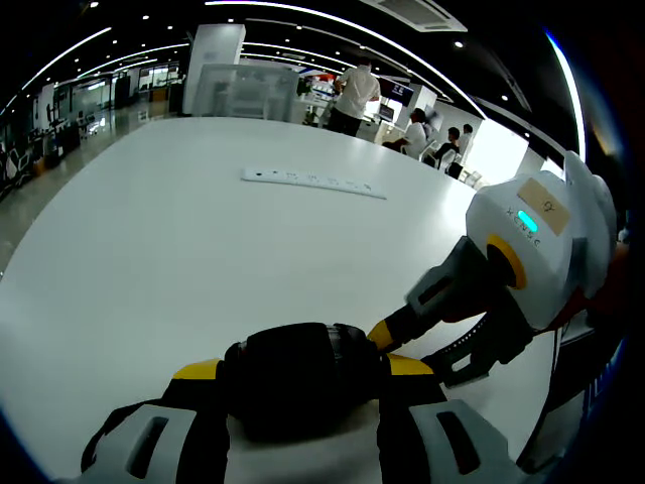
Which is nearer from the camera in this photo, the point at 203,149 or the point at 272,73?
the point at 203,149

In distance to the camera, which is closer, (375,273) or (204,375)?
(204,375)

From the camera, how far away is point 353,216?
0.327m

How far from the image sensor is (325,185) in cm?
38.0

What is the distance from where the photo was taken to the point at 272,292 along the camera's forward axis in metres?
0.193

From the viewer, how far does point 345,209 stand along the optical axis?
0.335 meters

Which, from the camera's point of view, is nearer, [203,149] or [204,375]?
[204,375]

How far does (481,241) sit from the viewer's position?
8.3 centimetres

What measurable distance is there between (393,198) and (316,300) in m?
0.341

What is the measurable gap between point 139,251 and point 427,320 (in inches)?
10.81

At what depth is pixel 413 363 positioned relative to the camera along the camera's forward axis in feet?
0.277

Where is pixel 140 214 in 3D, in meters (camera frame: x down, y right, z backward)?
(-0.054, -0.221, -0.213)

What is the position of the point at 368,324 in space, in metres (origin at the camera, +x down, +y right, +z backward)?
(0.066, 0.057, -0.194)

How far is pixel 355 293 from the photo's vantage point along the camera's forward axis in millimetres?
217

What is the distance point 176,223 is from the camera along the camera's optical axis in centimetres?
22.1

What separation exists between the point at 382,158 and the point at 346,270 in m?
0.617

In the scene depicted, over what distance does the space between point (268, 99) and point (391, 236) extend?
0.862m
